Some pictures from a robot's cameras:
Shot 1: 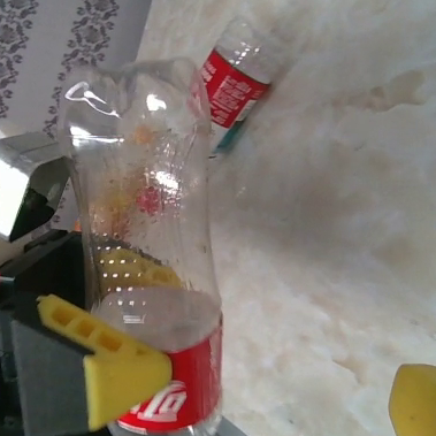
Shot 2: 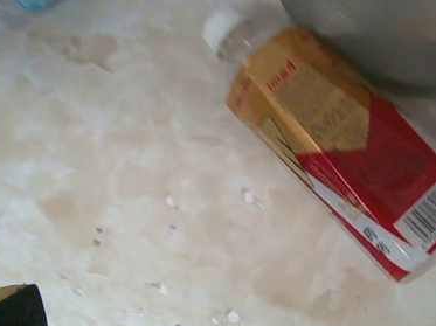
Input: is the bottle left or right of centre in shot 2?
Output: Right
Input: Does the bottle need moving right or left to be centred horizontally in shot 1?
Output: Right
